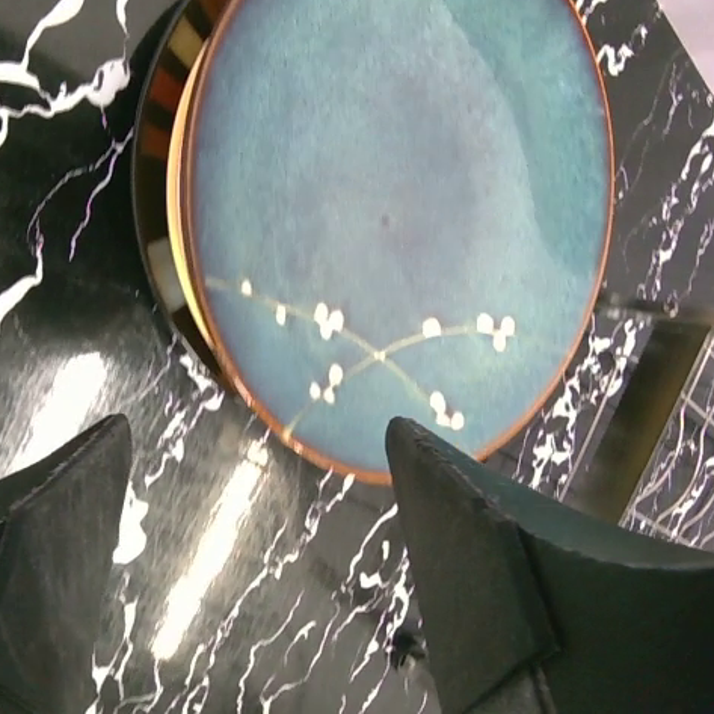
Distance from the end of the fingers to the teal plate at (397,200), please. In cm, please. 12.9 cm
